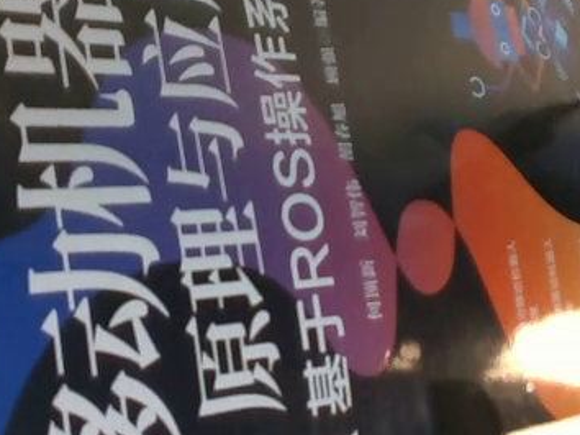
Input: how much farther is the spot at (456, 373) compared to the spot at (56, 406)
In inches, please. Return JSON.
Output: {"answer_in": 2.9}
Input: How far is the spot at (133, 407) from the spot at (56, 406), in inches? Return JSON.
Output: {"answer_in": 0.7}
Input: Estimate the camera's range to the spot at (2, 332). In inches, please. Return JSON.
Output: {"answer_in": 7.3}
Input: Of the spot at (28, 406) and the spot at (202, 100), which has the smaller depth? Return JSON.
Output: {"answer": "spot at (28, 406)"}
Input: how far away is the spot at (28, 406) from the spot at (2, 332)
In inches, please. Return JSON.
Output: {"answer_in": 0.6}
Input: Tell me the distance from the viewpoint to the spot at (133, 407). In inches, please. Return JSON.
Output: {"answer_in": 7.8}
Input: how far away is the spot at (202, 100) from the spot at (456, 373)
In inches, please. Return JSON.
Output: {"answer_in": 3.9}
